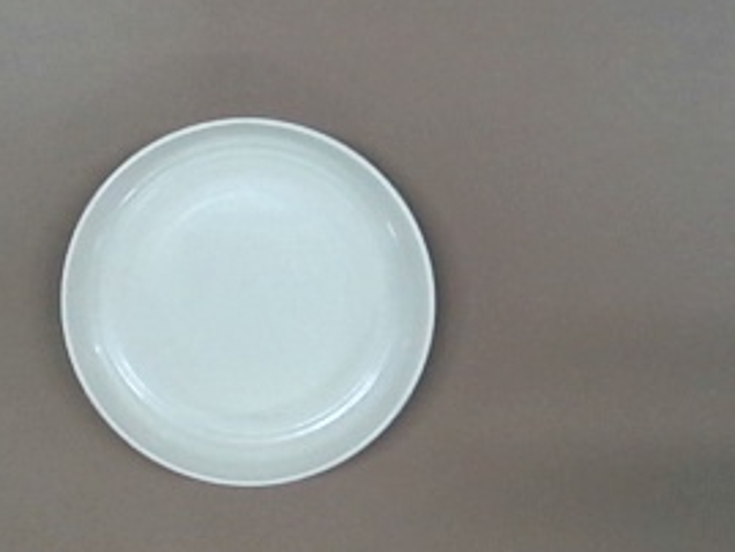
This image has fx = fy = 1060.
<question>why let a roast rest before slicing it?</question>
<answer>Resting helps the meat keep its juices instead of losing them when it's cut.</answer>
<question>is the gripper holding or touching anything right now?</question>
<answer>No gripper is visible in the photo, and nothing is seen being held or touched.</answer>
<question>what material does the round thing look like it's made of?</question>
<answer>Glazed ceramic, or something similar</answer>
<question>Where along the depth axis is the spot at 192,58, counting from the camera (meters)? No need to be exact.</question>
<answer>The spot at 192,58 lies at roughly 0.56 m from the camera.</answer>
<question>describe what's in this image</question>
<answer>A single empty, pale round plate with a raised rim sits left of center on a plain grey-brown surface.</answer>
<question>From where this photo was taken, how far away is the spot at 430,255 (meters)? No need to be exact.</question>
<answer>Along the camera's viewing axis, the spot at 430,255 is 0.58 m out.</answer>
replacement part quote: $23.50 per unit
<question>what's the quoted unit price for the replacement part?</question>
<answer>The quoted price is $23.50 per unit.</answer>
